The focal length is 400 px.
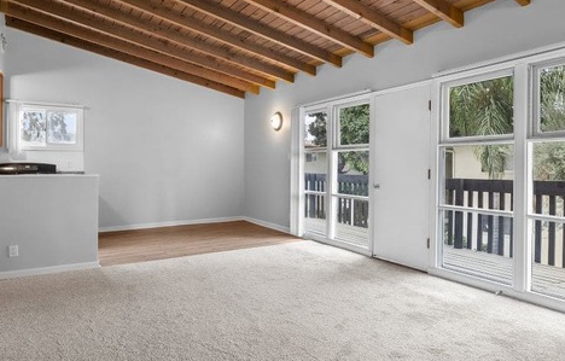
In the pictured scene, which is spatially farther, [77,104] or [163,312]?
[77,104]

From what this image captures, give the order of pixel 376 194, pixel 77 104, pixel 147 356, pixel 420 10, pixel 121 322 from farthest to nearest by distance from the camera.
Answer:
pixel 77 104, pixel 376 194, pixel 420 10, pixel 121 322, pixel 147 356

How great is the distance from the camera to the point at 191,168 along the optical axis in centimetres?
705

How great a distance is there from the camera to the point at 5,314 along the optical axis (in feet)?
9.31

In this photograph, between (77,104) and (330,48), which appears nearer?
(330,48)

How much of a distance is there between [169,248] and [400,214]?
9.46 feet

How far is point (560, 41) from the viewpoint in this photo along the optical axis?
2.86 meters

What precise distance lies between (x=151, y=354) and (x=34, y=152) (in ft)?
15.5

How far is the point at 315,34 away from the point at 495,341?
355 centimetres

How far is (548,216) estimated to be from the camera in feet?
9.89

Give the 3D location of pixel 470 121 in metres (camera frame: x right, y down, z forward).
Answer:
(1.75, -0.55, 3.67)

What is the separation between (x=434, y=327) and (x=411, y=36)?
2.86 m

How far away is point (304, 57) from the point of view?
5.38 m

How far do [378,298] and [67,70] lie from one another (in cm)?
558

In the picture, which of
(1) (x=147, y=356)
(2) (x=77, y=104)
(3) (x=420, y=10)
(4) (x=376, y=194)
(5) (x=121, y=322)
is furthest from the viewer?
(2) (x=77, y=104)

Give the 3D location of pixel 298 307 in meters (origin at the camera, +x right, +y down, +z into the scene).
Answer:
(0.12, 0.96, 3.00)

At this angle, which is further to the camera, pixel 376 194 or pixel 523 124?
pixel 376 194

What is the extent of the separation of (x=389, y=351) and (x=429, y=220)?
196 cm

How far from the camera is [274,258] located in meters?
4.52

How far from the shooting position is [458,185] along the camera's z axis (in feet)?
13.0

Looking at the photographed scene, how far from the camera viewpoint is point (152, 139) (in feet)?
21.9

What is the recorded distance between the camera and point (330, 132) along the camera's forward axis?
17.5ft

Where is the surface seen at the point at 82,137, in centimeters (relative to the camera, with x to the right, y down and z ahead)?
(-308, -67, 610)
